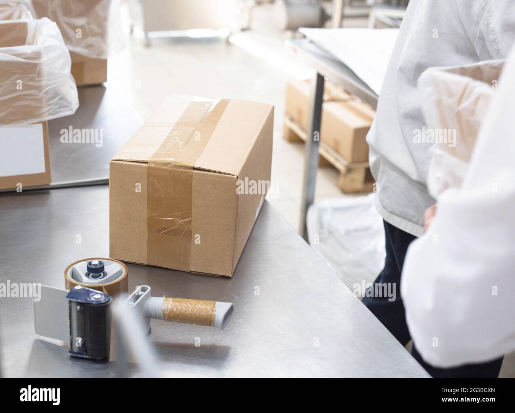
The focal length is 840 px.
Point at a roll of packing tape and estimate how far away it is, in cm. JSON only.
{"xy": [98, 275], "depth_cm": 128.5}
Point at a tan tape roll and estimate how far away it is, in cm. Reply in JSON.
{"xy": [102, 287], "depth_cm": 125.5}
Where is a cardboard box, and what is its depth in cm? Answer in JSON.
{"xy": [191, 184], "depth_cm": 135.7}
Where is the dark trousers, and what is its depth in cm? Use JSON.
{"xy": [398, 313], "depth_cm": 180.5}
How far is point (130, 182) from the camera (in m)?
1.375
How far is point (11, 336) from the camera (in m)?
1.278
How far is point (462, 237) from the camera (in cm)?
96.2
